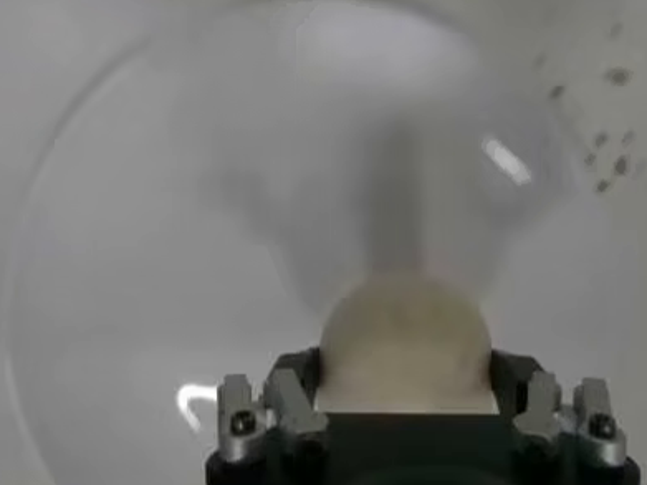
<question>What is the direct line distance between the bun at [401, 338] and the point at [510, 456]?
A: 6.3 inches
B: 13.2 inches
C: 3.0 inches
D: 28.0 inches</question>
<answer>C</answer>
<question>Does the gap between the lens and the bun at [401, 338] exceed 15 inches?
A: Yes
B: No</question>
<answer>B</answer>
<question>Please compute the straight-line distance between the point at [176, 95] and the point at [262, 81].
A: 3.0 inches
B: 1.8 inches</question>
<answer>B</answer>
